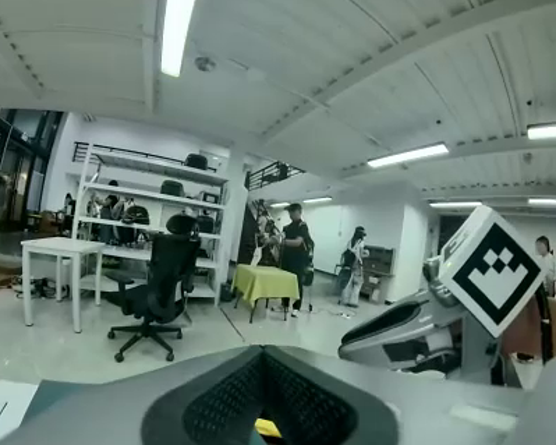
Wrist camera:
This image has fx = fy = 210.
Depth of the spot at [142, 95] minus depth of the spot at [109, 313]? Tell me briefly.
2.8 ft.

Depth of the spot at [289, 189] minus depth of the spot at [311, 339]? Tell me briefly.
14.0 ft.

Depth of the spot at [456, 221] minus depth of the spot at [349, 156]? Tell me briefly.
3.1 ft.

